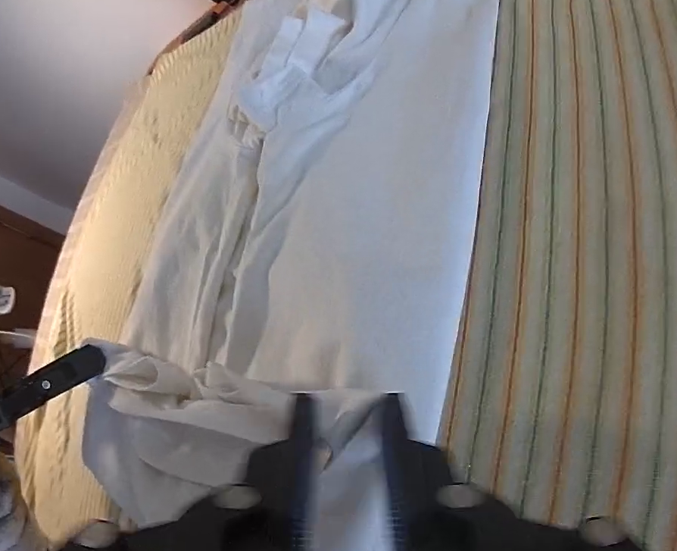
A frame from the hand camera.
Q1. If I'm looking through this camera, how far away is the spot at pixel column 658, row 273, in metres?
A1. 0.095 m

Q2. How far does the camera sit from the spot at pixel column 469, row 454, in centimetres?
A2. 11.2 cm

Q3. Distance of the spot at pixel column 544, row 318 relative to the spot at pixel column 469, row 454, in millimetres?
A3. 40 mm

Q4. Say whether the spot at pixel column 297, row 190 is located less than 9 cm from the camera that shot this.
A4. No

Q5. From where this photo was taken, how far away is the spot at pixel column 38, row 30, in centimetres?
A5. 61.2 cm

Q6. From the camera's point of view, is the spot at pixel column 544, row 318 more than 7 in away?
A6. No

